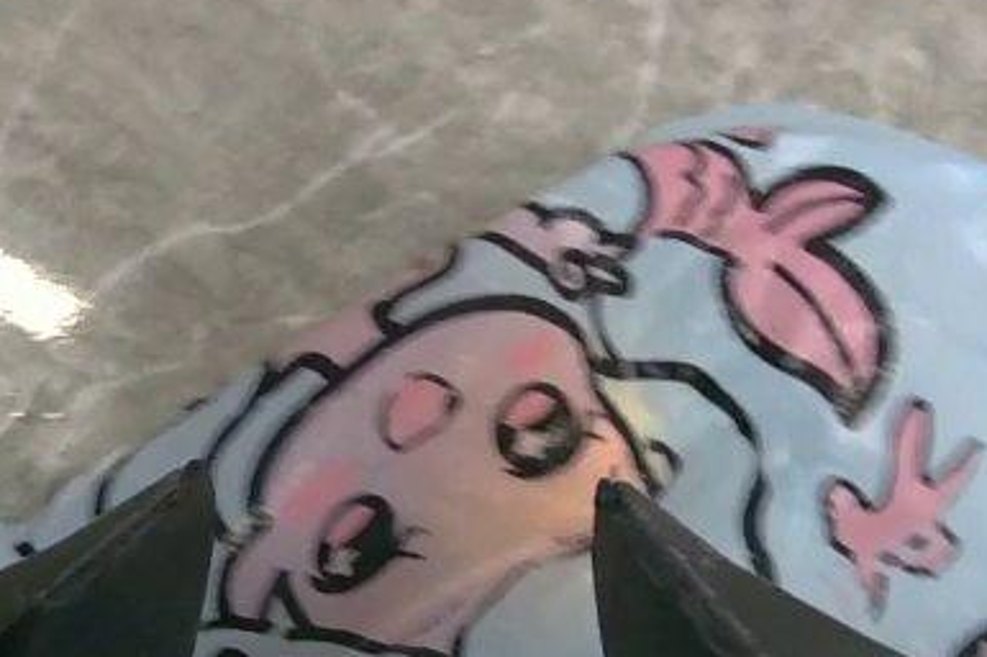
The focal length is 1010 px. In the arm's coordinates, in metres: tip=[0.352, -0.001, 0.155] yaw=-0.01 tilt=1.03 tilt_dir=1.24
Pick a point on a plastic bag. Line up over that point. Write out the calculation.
Plastic bag: pixel (816, 327)
Going straight down, the gripper lands at: (252, 480)
Gap right in the image ~ 0.132 m
Gap up in the image ~ 0.038 m
Image right, in the arm's axes = (cos(yaw), sin(yaw)) = (cos(-0.01), sin(-0.01)) = (1.000, -0.010)
Image up, in the arm's axes = (-sin(yaw), cos(yaw)) = (0.010, 1.000)
Move = gap right * image right + gap up * image up = 0.132 * (1.000, -0.010) + 0.038 * (0.010, 1.000) = (0.132, 0.037) m
Goal = tip + move = (0.352, -0.001) + (0.132, 0.037) = (0.484, 0.036) m
Distance to move = sqrt(0.132**2 + 0.037**2) = 0.137 m
Already lined up (within 0.02 m)? 0.137 >= 0.02, so no
